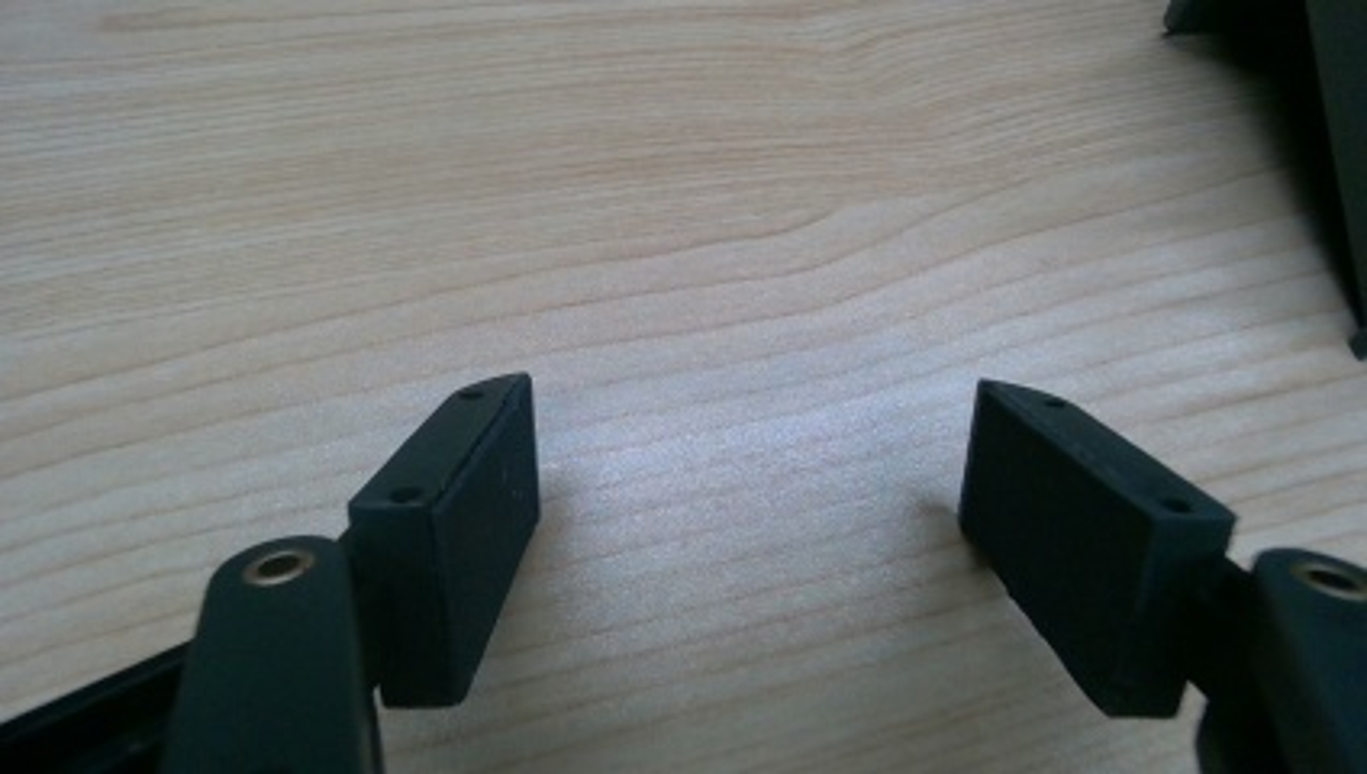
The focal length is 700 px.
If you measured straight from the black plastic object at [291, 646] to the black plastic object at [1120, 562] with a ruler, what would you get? 8.5 cm
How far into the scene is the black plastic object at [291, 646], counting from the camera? 6.3 cm
